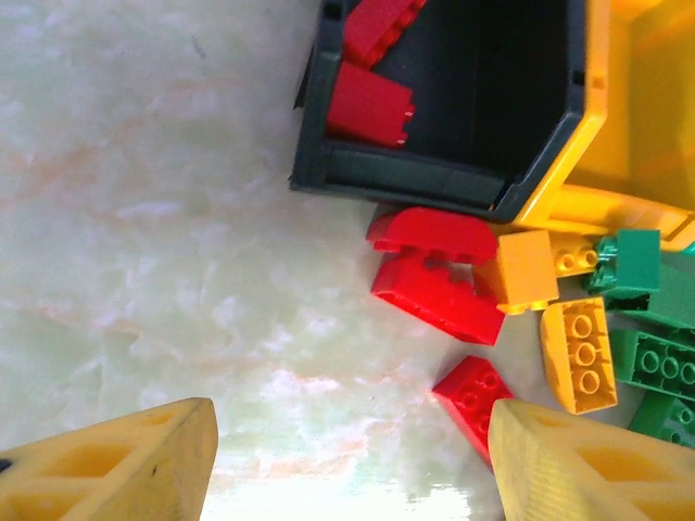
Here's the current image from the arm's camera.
Prompt: Sideways adjustment for the yellow-orange lego at 578,358?
A) 0.129 m to the left B) 0.129 m to the right
Response: B) 0.129 m to the right

Prompt: Where is the long red lego at 467,393 relative to my fingertips, in my own frame?
A) 0.060 m to the left, 0.096 m up, 0.092 m forward B) 0.060 m to the left, 0.096 m down, 0.092 m forward C) 0.060 m to the right, 0.096 m up, 0.092 m forward D) 0.060 m to the right, 0.096 m down, 0.092 m forward
Response: D) 0.060 m to the right, 0.096 m down, 0.092 m forward

Prompt: How far would my fingertips travel in a straight line to get to the yellow-orange bin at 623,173?
A) 0.151 m B) 0.283 m C) 0.043 m D) 0.081 m
Response: B) 0.283 m

Prompt: Is the gripper going to be short of the yellow-orange lego at 578,358 even after moving 0.2 m in the direction it points?
A) No B) Yes
Response: A) No

